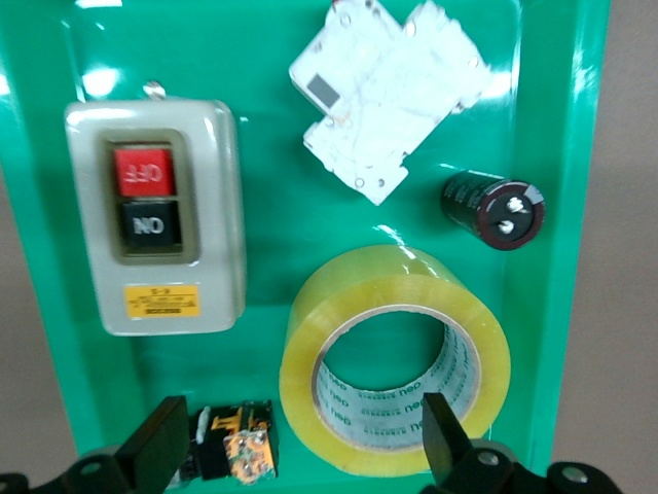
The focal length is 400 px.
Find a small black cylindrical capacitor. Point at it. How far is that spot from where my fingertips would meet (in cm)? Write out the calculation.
Where the fingertips would meet: pixel (307, 402), depth: about 16.4 cm
Small black cylindrical capacitor: pixel (494, 209), depth: about 16.6 cm
Forward = object depth - fingertip depth = 16.6 - 16.4 = 0.2 cm
Right of the fingertips: about 7.8 cm
Down from the fingertips: about -8.0 cm
Distance = sqrt(forward^2 + right^2 + down^2) = sqrt(0.2^2 + 7.8^2 + (-8.0)^2) = 11.2 cm
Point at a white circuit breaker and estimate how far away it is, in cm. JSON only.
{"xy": [386, 87], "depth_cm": 16.4}
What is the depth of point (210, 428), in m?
0.224
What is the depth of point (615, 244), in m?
0.228
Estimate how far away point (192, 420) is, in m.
0.236
